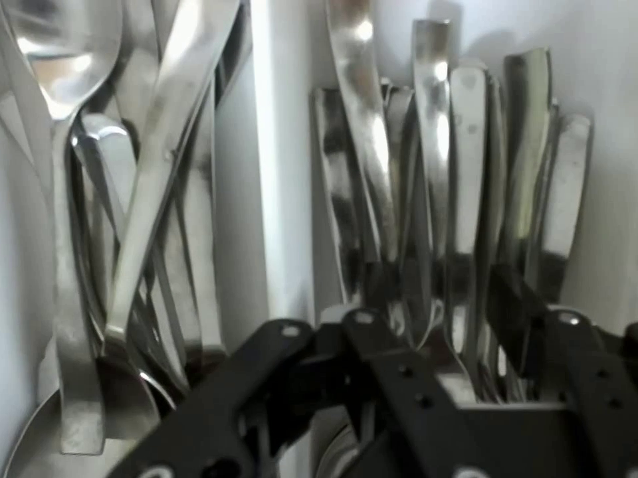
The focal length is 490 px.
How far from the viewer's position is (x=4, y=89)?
18.8cm

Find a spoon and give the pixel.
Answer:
(76, 60)

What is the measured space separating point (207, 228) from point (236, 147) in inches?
1.26

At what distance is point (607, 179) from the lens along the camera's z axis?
163 mm

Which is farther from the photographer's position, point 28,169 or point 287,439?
point 28,169

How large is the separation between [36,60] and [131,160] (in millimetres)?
44

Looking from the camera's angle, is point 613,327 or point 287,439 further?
point 613,327

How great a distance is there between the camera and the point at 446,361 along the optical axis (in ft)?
0.602

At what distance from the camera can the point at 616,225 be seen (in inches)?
6.26

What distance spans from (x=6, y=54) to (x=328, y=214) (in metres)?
0.128

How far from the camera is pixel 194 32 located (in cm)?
17.2

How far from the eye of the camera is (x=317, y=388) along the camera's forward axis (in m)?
0.118

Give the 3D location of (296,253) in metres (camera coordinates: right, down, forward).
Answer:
(-0.008, 0.005, 0.173)

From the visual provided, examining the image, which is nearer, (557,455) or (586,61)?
(557,455)

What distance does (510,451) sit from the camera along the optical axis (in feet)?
0.269

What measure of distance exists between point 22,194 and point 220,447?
0.530ft

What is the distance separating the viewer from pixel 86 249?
0.188 meters

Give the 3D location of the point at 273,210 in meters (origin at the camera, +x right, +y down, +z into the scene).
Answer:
(-0.014, -0.009, 0.156)
